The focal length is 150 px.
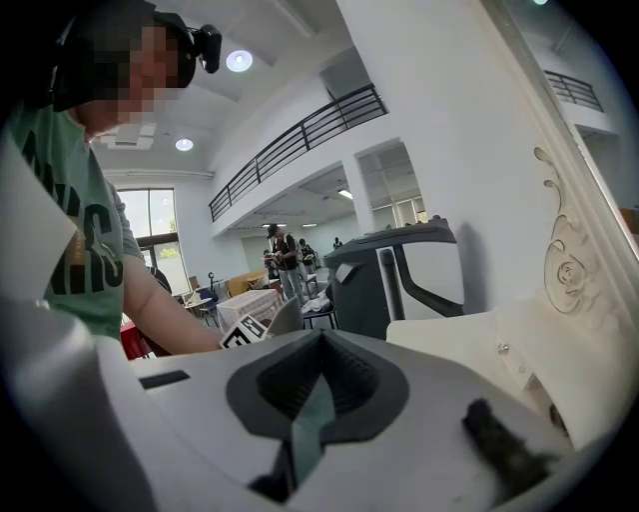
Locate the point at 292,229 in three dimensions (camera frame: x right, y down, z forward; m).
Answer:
(-1.231, -1.132, 5.880)

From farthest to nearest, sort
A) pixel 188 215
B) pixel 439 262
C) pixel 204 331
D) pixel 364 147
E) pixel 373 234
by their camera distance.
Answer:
pixel 188 215 > pixel 364 147 > pixel 373 234 > pixel 439 262 > pixel 204 331

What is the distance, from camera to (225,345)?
0.25m

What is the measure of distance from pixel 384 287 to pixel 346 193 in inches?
142.51

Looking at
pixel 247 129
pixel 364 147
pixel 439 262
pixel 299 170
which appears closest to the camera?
pixel 439 262

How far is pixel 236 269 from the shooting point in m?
5.34

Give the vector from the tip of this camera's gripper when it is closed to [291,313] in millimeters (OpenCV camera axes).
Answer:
(-209, 324, 868)

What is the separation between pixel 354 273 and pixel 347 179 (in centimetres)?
203.4

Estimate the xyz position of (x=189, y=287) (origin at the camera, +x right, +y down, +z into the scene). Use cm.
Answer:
(-428.3, 94.9, 385.0)

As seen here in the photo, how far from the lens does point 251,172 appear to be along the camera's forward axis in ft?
11.48

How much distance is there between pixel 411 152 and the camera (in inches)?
60.94

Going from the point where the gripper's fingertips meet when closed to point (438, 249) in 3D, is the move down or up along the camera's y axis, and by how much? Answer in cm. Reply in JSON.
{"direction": "up", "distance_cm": 8.7}

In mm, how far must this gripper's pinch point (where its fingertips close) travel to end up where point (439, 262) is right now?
653

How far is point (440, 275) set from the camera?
0.54 m

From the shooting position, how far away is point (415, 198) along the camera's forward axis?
4.70 metres

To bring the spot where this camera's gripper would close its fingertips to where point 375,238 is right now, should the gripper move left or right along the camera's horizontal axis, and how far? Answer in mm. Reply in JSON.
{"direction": "right", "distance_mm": 249}

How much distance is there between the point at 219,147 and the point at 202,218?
2472mm

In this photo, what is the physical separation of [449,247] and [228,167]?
5.59 m

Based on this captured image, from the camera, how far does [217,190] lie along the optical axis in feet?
14.29

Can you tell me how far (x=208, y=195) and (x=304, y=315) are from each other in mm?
5774

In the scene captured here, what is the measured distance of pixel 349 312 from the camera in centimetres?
76.1

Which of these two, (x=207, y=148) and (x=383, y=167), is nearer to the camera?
(x=383, y=167)

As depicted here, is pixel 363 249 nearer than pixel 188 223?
Yes

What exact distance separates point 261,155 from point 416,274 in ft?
13.88

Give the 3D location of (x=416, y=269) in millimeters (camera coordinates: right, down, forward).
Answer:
(390, 48, 565)

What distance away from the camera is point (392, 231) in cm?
63.8

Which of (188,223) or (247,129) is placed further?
(188,223)
